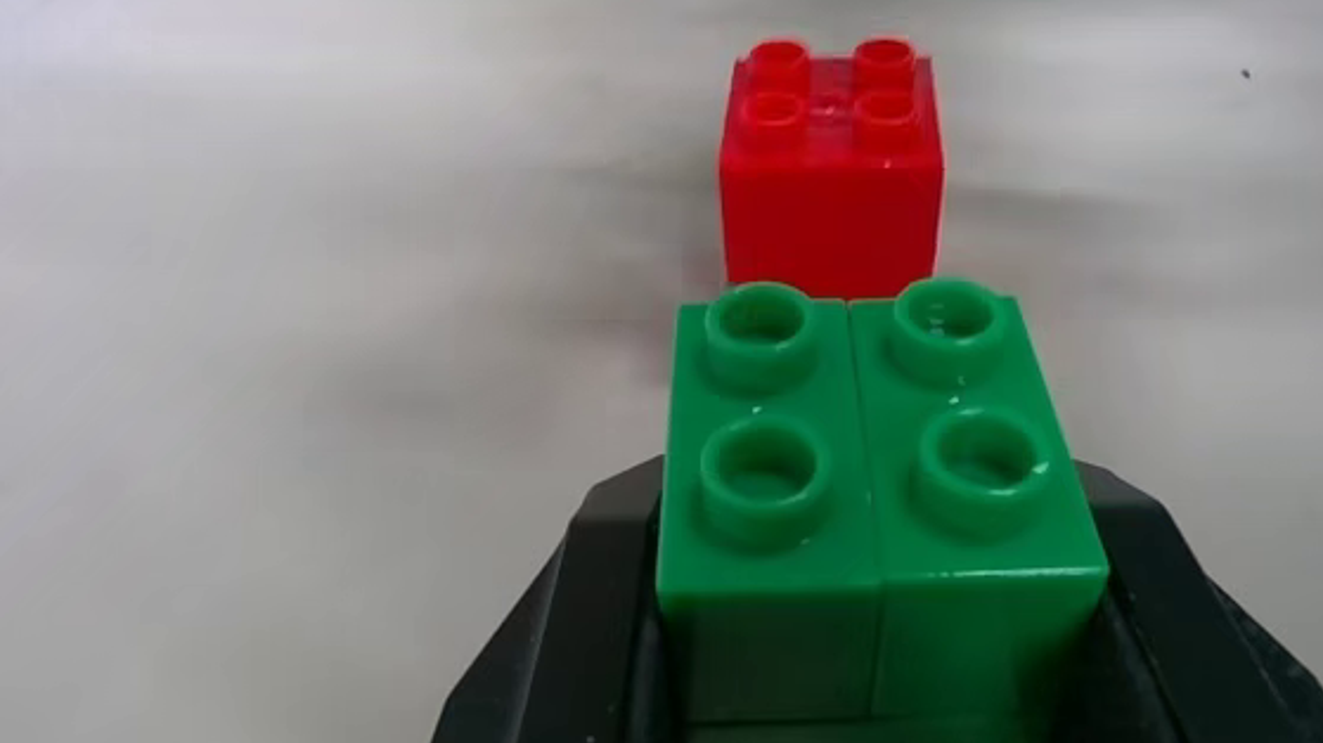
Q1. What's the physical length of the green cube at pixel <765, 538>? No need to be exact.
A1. ~4 centimeters

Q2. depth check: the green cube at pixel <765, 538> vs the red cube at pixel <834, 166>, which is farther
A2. the red cube

